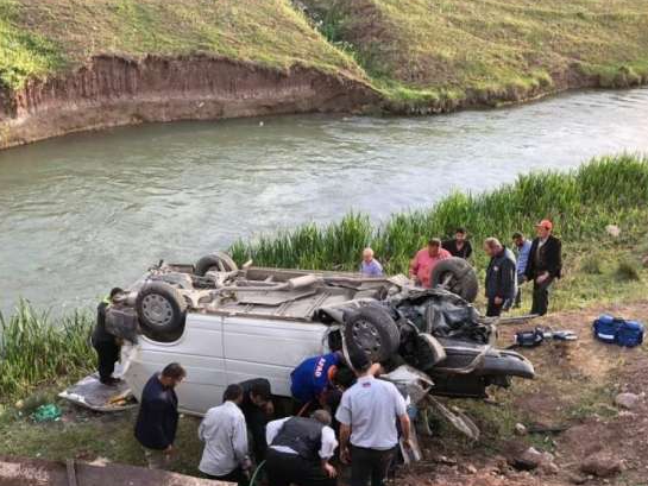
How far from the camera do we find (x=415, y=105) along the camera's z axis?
106 feet

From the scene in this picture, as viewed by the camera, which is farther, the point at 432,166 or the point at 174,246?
the point at 432,166

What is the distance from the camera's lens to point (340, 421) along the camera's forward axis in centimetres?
681

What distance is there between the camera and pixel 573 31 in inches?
1607

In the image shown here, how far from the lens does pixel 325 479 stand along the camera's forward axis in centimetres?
679

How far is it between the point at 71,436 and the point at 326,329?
141 inches

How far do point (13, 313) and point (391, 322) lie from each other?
9.39 metres

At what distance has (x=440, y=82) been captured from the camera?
34.0m

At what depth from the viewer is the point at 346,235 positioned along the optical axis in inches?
609

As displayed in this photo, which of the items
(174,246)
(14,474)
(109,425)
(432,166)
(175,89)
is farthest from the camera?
(175,89)

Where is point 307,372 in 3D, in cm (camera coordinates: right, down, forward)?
(-16, 128, 750)

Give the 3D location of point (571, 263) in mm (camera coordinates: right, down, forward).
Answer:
(4722, 386, 14740)

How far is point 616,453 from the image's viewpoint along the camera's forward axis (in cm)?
778

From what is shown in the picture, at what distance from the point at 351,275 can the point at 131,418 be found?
3.29 metres

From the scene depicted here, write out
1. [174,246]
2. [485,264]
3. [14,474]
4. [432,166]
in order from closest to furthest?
[14,474], [485,264], [174,246], [432,166]

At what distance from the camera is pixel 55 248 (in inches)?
693

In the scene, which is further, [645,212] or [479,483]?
[645,212]

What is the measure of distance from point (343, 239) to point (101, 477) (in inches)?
357

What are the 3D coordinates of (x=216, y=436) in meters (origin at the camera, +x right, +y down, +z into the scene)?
(-1.00, 1.82, 7.12)

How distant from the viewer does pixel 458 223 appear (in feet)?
54.2

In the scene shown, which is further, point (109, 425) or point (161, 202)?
point (161, 202)

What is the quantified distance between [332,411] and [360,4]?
34480mm

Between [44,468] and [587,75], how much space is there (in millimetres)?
35860
